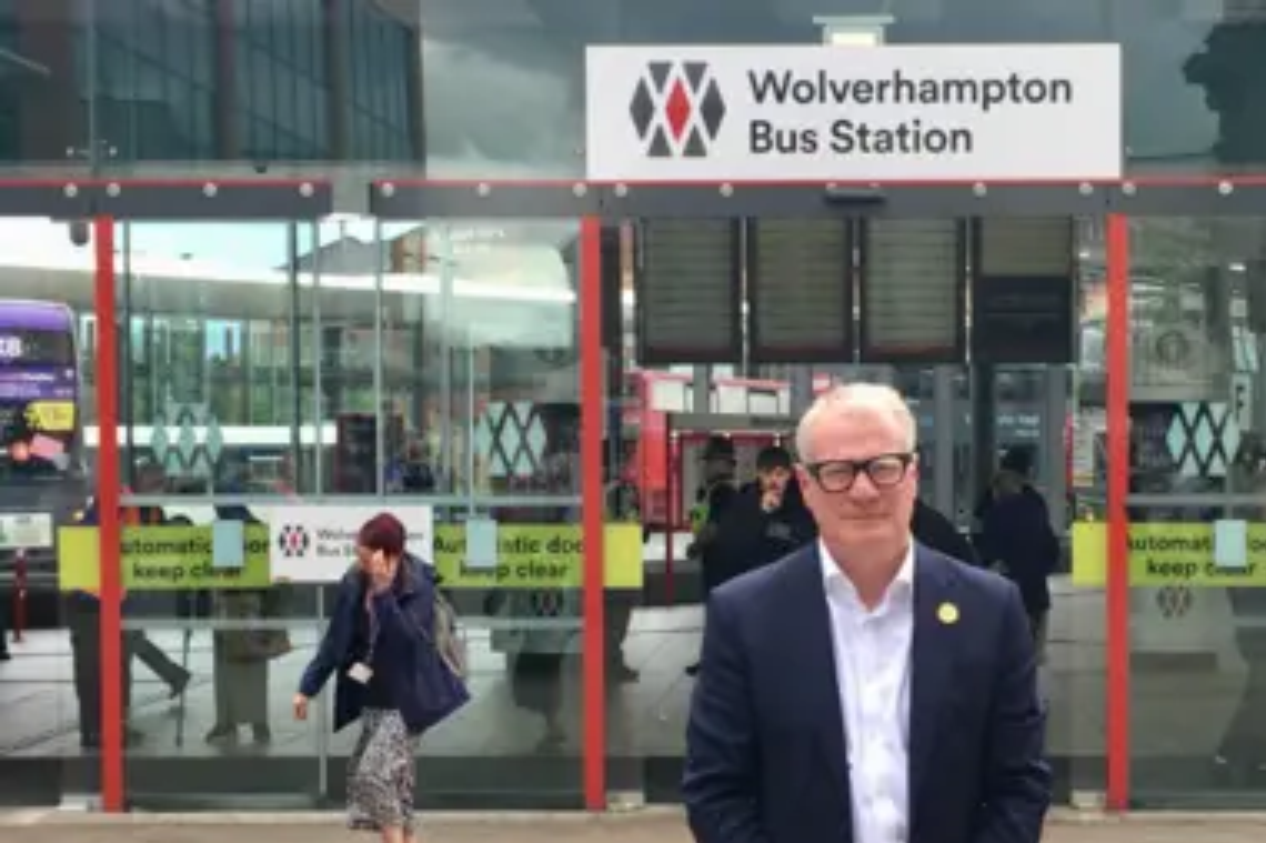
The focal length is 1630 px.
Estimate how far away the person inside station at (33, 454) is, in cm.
825.0
